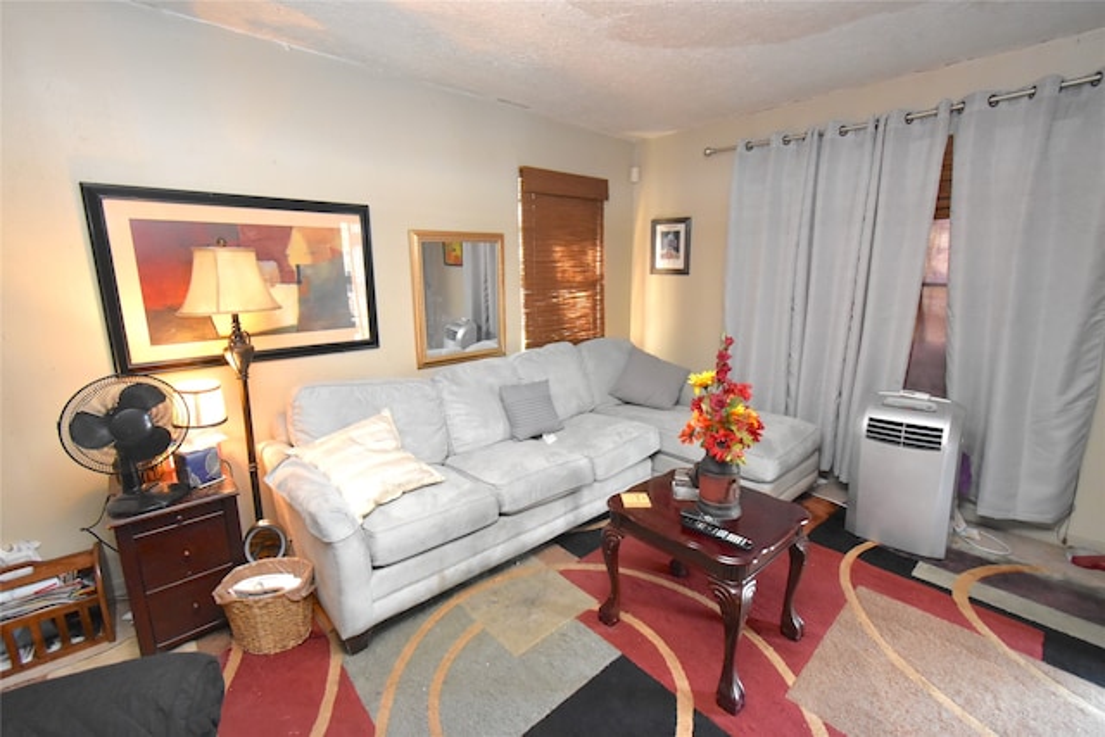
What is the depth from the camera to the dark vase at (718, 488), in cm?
186.6
